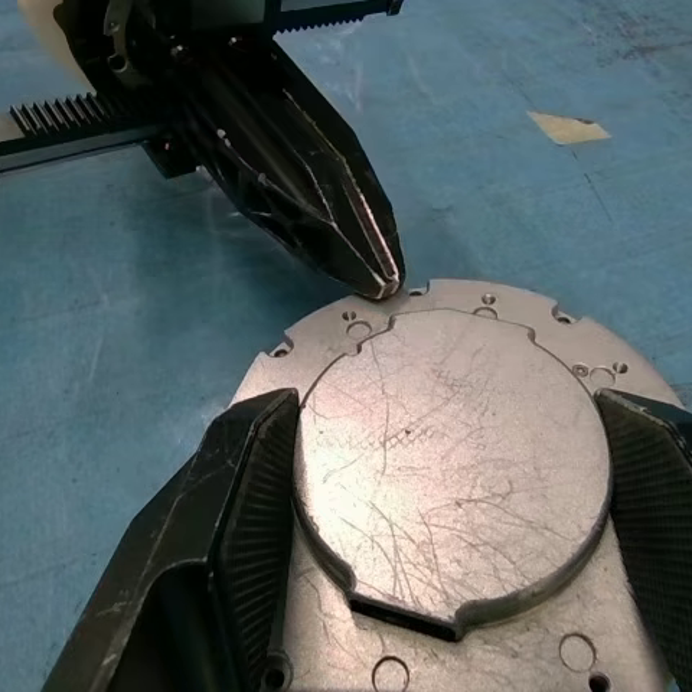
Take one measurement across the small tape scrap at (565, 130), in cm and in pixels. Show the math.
Physical size: about 2.8 cm
Opposite edges: (539, 126), (607, 138)
Apparent size = sqrt((607 - 539)^2 + (138 - 126)^2) = 69 px
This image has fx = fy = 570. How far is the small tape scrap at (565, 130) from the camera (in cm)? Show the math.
Depth = focal length * physical size / apparent size = 570 * 2.8 / 69 = 23.1 cm
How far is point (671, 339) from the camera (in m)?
0.163
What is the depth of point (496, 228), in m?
0.194
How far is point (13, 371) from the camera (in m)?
0.163
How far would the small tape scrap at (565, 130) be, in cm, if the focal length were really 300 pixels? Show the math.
Depth = focal length * physical size / apparent size = 300 * 2.8 / 69 = 12.2 cm
